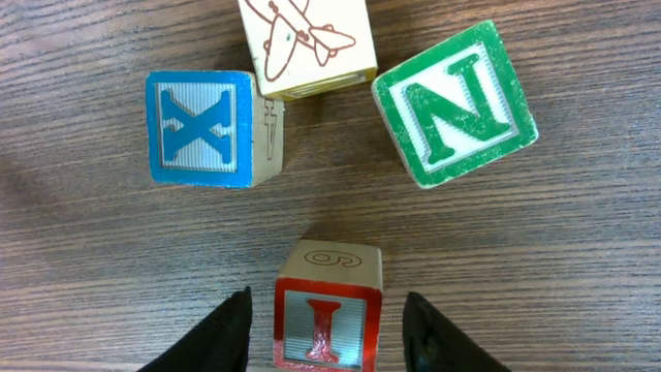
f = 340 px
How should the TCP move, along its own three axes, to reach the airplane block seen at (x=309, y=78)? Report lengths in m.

left by 0.004; up by 0.061; forward by 0.012

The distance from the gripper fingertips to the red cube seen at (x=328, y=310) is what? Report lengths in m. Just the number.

0.005

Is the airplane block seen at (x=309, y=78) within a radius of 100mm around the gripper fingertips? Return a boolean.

True

